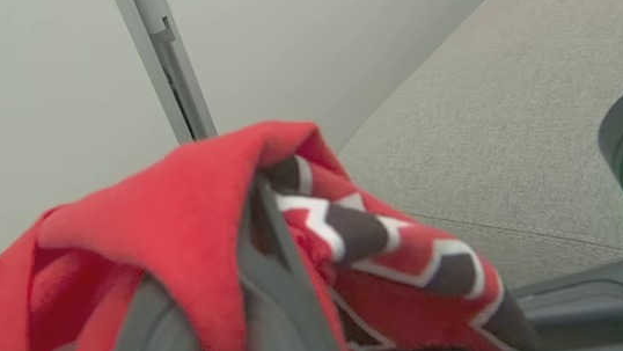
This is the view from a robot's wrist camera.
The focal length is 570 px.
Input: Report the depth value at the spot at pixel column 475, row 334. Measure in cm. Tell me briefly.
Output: That's 11.7 centimetres.
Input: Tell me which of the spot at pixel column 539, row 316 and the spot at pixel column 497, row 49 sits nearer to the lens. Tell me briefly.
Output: The spot at pixel column 539, row 316 is closer.
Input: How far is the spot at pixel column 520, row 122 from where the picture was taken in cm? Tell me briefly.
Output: Maybe 52.2 centimetres.
